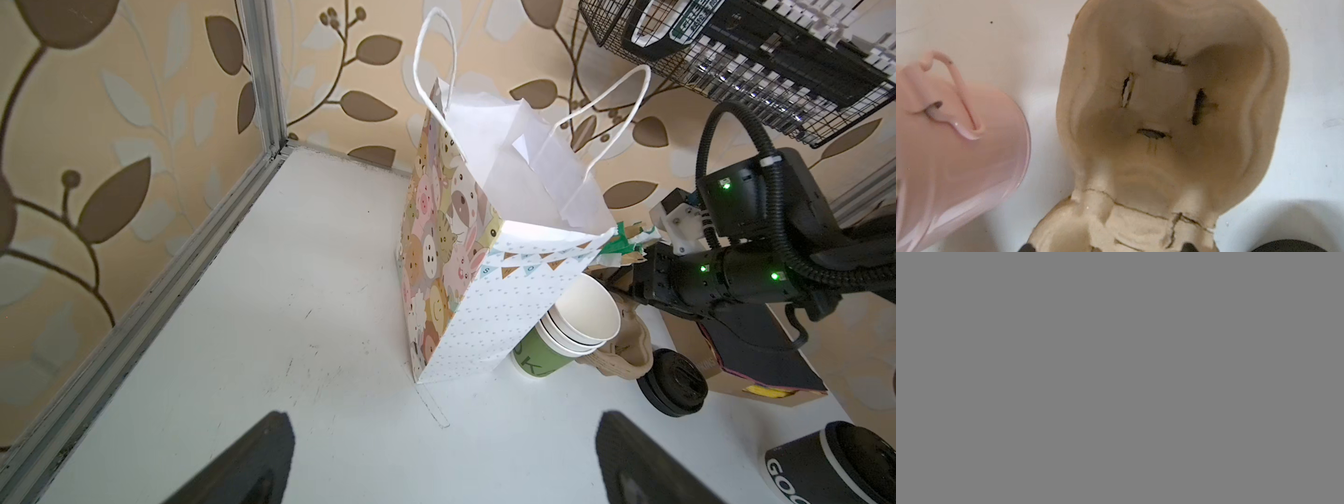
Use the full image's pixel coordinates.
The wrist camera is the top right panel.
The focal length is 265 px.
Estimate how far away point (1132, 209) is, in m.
0.136
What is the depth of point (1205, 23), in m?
0.140
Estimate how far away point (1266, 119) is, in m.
0.124
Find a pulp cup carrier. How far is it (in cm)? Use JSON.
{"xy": [1170, 107], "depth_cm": 16.9}
